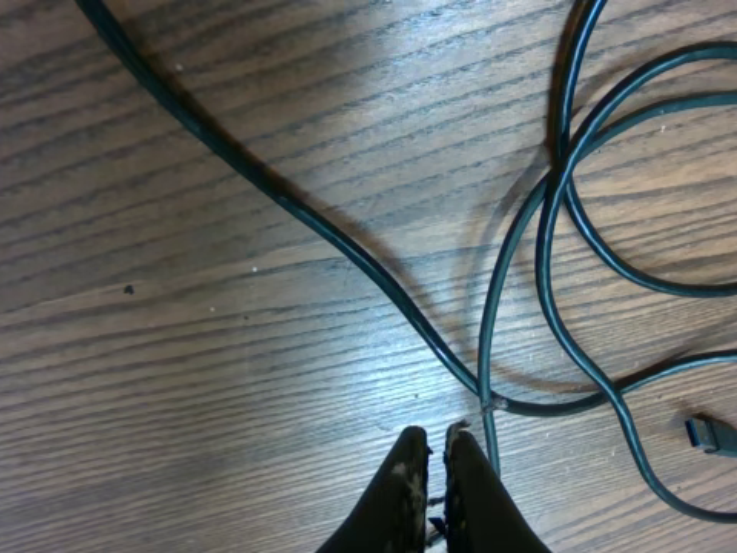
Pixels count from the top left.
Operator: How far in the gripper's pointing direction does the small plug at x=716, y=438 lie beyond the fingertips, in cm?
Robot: 9.8 cm
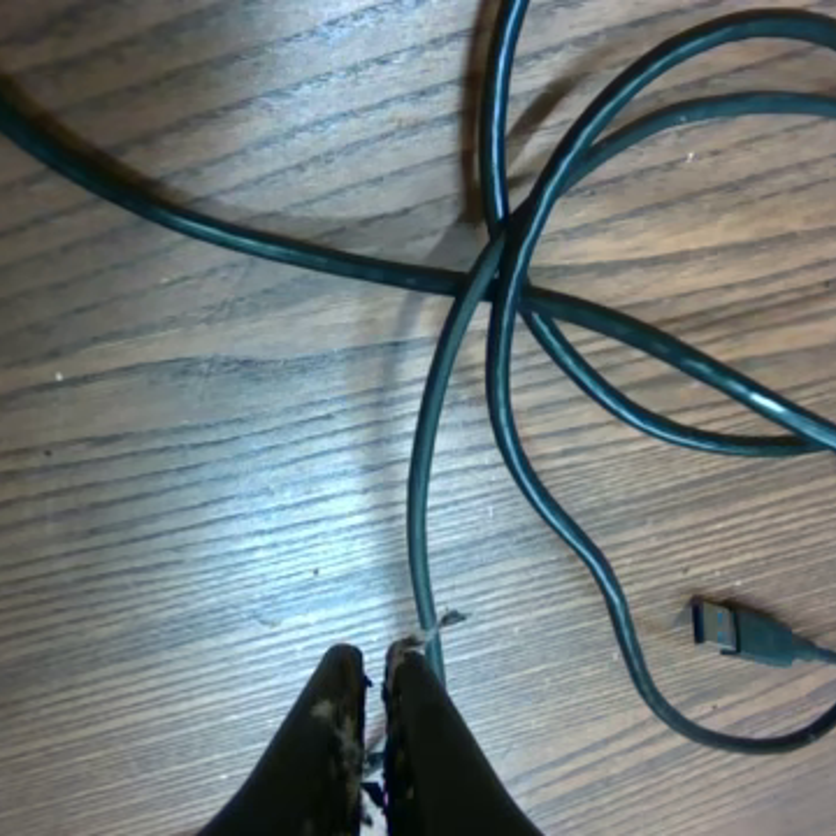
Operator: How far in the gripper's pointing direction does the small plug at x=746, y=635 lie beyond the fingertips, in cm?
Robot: 10.6 cm
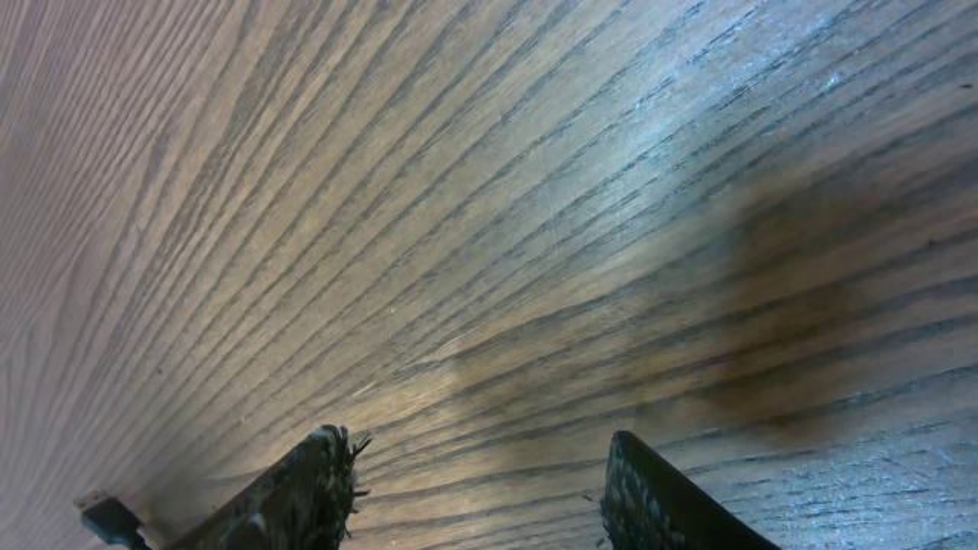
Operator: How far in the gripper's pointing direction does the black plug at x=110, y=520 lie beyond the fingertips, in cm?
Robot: 10.1 cm
